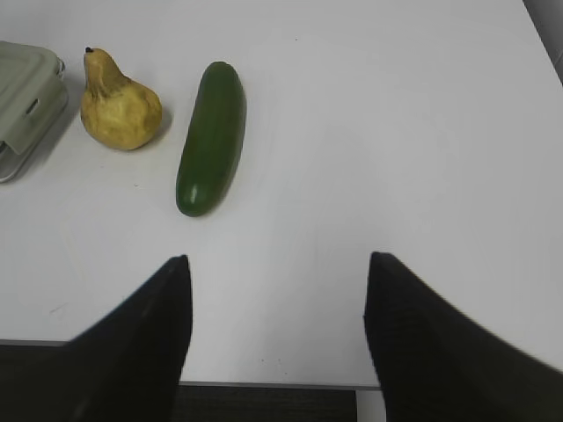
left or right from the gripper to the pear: left
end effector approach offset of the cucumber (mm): 280
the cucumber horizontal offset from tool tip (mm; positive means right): -52
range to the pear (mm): 382
